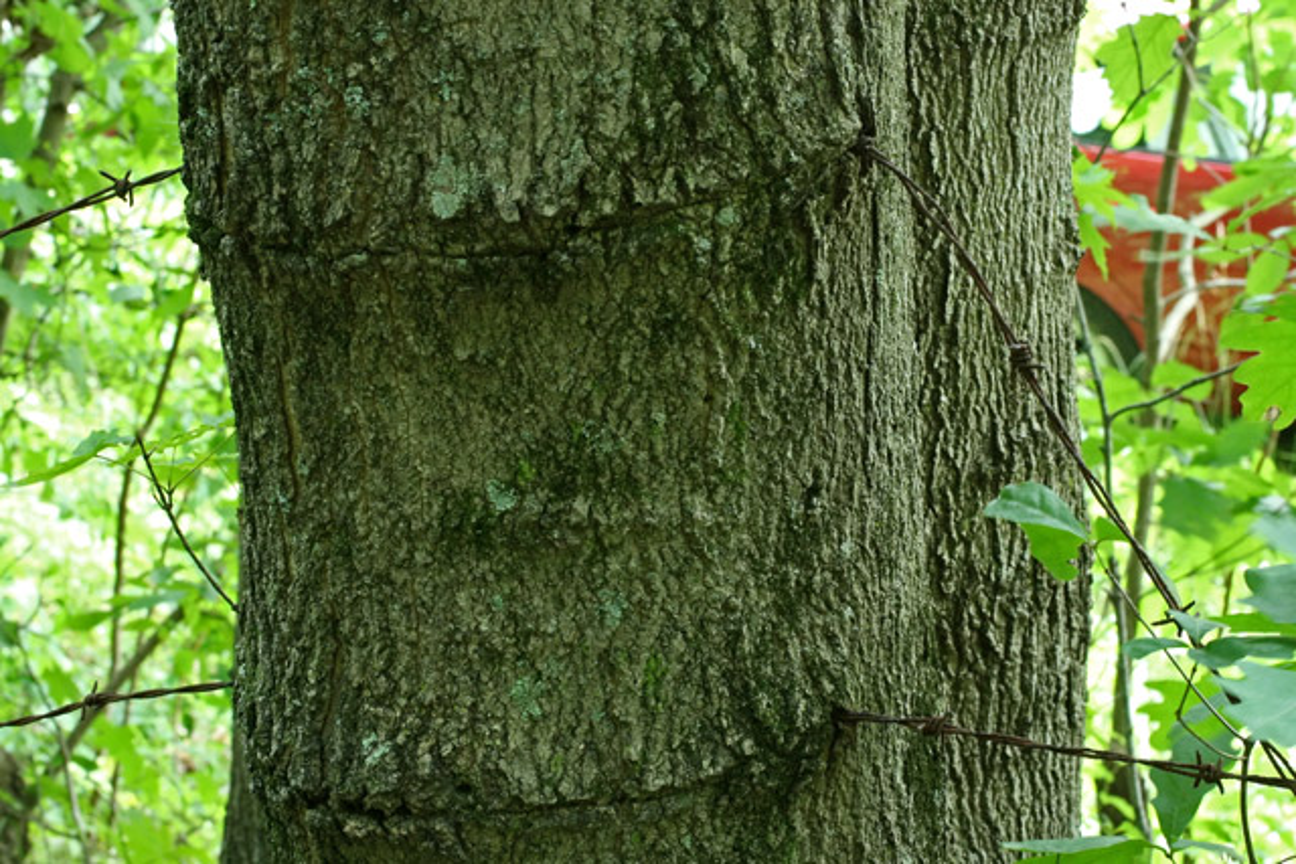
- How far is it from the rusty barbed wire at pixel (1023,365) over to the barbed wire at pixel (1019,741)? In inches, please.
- 8.2 in
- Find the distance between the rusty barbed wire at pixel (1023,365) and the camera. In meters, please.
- 1.011 m
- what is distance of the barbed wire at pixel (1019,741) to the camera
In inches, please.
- 36.3 in
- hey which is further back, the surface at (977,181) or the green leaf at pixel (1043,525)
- the surface at (977,181)
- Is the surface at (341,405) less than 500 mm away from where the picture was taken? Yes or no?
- no
